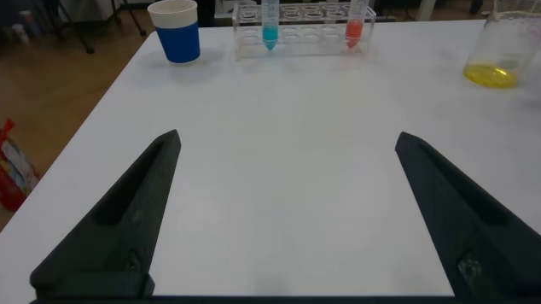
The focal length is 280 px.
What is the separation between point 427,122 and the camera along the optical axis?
36.0 cm

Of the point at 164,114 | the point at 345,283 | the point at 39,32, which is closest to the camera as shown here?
the point at 345,283

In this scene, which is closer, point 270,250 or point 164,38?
point 270,250

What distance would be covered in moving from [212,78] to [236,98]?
7.4 cm

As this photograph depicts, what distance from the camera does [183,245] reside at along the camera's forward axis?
24.0cm

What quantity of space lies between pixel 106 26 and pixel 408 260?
327.1 centimetres

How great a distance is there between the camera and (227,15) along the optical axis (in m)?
1.97

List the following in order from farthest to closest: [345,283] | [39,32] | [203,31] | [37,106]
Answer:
[39,32]
[37,106]
[203,31]
[345,283]

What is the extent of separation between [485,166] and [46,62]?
2.79m

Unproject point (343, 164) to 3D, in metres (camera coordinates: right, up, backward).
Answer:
(0.081, -0.014, -0.308)

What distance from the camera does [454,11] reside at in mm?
2832

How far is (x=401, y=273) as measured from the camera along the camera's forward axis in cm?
22.2

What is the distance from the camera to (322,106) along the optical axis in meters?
0.39

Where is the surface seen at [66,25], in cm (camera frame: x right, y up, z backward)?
(-200.9, 125.1, -266.1)

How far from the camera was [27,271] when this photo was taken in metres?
0.22

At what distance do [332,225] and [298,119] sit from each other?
0.16 m

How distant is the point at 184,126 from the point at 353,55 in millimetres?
334

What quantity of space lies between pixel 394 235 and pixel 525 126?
0.26m

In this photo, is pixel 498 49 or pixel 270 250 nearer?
pixel 270 250

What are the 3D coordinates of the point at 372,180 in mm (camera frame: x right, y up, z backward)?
(107, -30, -291)

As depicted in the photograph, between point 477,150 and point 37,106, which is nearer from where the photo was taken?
point 477,150

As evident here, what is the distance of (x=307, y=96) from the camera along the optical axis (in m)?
0.41

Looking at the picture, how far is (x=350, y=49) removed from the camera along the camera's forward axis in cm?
50.2
